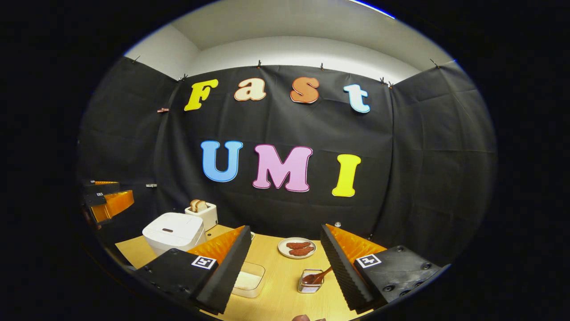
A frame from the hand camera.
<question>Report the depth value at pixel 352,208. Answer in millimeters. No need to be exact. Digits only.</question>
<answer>847</answer>
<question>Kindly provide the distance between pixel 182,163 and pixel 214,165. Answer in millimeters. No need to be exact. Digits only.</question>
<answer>275</answer>
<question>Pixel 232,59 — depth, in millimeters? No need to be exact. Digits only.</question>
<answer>958</answer>
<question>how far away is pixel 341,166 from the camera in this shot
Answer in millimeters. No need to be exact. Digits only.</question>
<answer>860</answer>
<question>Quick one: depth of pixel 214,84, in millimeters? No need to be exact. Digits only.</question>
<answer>910</answer>
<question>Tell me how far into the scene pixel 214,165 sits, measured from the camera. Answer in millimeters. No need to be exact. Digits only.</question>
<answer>903</answer>
